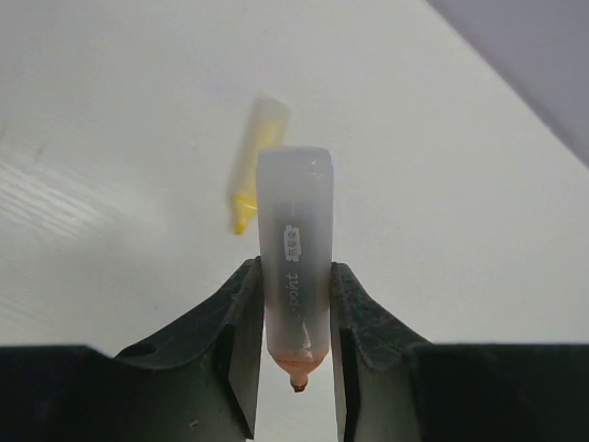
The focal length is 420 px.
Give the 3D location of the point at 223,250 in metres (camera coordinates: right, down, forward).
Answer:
(-0.050, 0.021, 0.298)

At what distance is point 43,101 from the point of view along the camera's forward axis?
0.26 meters

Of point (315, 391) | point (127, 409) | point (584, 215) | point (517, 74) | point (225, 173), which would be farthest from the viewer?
point (584, 215)

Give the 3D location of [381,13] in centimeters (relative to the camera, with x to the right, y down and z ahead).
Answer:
(7.7, -18.4, 36.6)

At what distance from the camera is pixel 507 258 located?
41.5 centimetres

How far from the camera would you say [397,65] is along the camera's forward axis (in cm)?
36.9

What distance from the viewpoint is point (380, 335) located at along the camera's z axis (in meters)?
0.08

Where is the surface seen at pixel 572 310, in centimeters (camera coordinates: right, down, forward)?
(31.4, 10.2, 45.5)

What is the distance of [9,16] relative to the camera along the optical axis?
0.25m

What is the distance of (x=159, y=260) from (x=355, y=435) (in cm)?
23.8

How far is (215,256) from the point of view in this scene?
0.29 metres

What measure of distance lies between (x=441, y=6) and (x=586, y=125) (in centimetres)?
20.9

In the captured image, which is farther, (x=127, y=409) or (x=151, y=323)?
(x=151, y=323)

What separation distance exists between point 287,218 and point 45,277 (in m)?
0.20

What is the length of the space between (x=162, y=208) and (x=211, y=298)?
190 mm

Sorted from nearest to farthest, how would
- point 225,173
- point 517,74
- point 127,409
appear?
point 127,409, point 225,173, point 517,74

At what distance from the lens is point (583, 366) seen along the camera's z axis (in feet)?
0.10

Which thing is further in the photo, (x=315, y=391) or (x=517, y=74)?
(x=517, y=74)

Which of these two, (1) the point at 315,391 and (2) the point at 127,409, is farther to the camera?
(1) the point at 315,391

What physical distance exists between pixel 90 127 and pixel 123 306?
0.12m

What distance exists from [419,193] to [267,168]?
279mm

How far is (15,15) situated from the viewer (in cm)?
25.5

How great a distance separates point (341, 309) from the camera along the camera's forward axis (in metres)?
0.10
